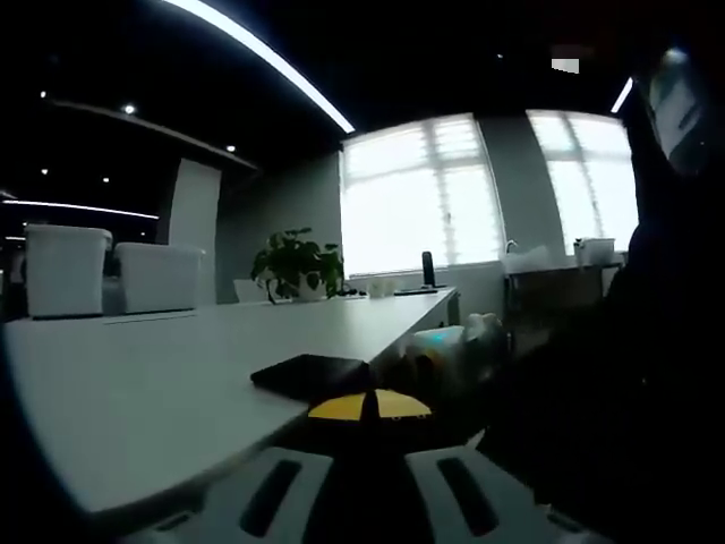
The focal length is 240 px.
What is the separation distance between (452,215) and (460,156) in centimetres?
72.2

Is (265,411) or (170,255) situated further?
(170,255)

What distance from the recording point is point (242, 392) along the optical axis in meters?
0.11

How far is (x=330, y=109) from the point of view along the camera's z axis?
6.518 feet

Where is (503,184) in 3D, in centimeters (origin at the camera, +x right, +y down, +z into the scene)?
(140.3, -95.2, 210.4)

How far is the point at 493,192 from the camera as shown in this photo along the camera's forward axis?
7.145ft

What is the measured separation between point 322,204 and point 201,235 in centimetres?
170.2

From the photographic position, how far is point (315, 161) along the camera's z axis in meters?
2.94

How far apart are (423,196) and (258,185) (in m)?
2.54

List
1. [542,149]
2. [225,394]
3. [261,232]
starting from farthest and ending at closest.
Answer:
[261,232] → [542,149] → [225,394]

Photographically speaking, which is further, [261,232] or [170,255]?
[261,232]

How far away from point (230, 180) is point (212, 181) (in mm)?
781

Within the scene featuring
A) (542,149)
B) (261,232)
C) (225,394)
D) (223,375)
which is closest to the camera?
(225,394)

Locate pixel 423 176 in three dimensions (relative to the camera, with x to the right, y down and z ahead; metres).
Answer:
(0.591, -1.096, 2.461)

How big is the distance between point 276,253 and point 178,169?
2701 mm

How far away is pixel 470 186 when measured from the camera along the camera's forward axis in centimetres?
226.7

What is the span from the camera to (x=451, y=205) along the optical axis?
234.4 cm

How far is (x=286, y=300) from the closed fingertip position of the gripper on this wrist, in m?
0.95

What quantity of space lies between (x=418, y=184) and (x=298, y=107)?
183.6 cm

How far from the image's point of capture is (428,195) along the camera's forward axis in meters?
2.43

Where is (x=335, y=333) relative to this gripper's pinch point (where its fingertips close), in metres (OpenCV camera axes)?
(-0.038, 0.020, 0.153)

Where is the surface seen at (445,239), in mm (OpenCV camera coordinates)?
(778, -361, 2359)

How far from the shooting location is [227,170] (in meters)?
3.06

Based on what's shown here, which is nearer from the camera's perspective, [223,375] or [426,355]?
[223,375]

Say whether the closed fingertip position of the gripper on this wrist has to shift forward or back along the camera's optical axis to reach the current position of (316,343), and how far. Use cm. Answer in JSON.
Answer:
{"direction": "forward", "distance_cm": 10.6}

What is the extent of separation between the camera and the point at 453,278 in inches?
88.11

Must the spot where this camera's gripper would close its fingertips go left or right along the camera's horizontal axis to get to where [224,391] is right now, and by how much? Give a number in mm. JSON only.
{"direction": "left", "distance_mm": 79}
